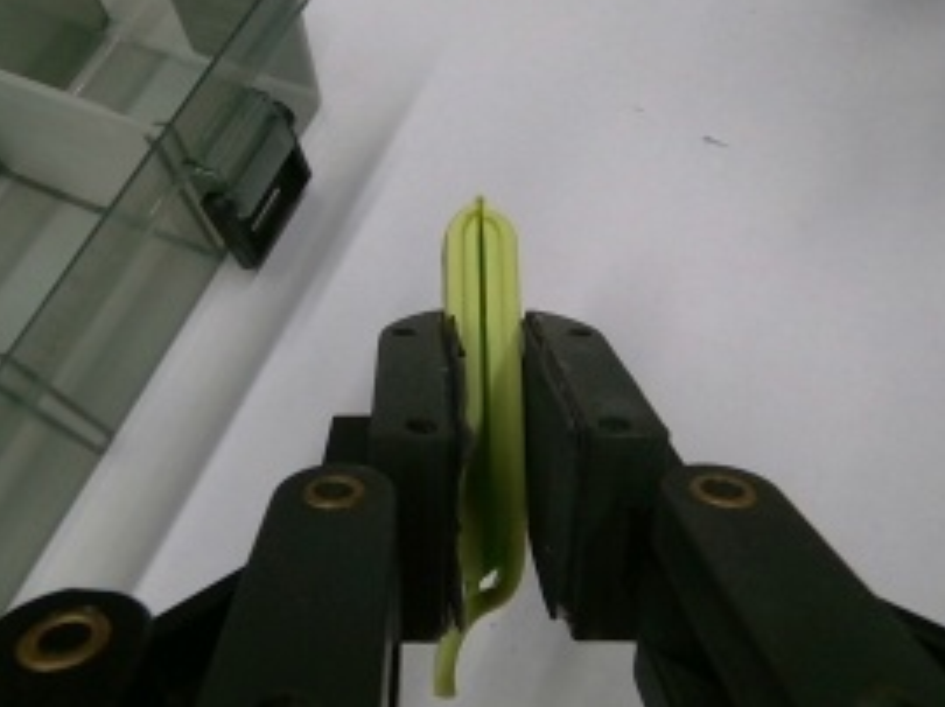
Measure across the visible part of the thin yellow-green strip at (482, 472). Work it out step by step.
Real size ≈ 5.2 cm
Edge pixels: (480, 618), (488, 205)
Size in the image = √((488 − 480)² + (618 − 205)²) = 413 px
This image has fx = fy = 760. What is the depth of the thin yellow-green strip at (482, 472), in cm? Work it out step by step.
Distance = focal length × real size / size in the image = 760 × 5.2 / 413 = 9.6 cm
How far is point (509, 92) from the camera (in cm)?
18.5
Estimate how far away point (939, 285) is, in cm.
16.0
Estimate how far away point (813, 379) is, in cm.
15.3
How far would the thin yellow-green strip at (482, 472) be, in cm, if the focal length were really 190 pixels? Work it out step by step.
Distance = focal length × real size / size in the image = 190 × 5.2 / 413 = 2.4 cm
